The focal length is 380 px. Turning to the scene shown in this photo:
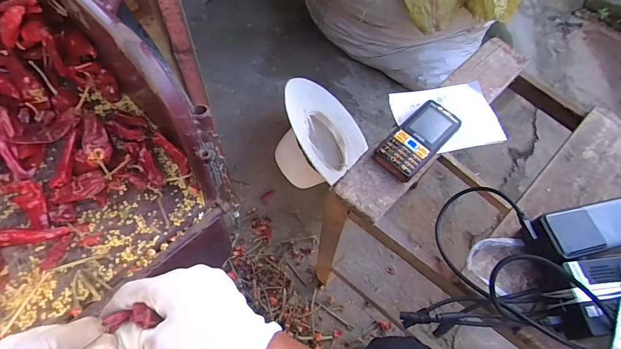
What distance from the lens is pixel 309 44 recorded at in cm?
119.7

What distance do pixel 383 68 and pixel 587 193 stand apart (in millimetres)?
731

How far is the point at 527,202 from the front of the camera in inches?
18.26

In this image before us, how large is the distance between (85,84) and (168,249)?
28.4cm

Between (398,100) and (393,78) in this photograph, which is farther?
(393,78)

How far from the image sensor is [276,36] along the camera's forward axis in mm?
1215

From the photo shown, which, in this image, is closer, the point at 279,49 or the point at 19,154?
the point at 19,154

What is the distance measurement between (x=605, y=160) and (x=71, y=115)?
70.2cm

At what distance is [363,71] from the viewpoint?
3.716ft

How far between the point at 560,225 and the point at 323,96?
2.112ft

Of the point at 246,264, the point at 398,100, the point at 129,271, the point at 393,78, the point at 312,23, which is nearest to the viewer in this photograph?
the point at 129,271

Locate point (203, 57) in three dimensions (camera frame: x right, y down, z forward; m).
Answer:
(-0.326, -0.358, 1.144)

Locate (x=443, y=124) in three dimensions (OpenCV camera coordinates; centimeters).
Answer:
(17.5, -6.6, 49.4)

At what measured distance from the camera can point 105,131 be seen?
1.625 feet

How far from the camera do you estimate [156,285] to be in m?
0.285

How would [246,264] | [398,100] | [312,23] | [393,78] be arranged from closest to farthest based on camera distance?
[398,100], [246,264], [393,78], [312,23]

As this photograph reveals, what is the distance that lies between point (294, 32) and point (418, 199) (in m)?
0.676

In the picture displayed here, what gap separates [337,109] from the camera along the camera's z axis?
975 mm

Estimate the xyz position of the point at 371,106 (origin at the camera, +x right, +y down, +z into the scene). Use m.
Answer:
(0.175, -0.195, 1.079)

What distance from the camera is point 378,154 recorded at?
475mm

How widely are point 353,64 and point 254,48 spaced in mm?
320

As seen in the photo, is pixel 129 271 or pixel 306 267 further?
pixel 306 267

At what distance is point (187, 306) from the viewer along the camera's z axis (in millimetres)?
290
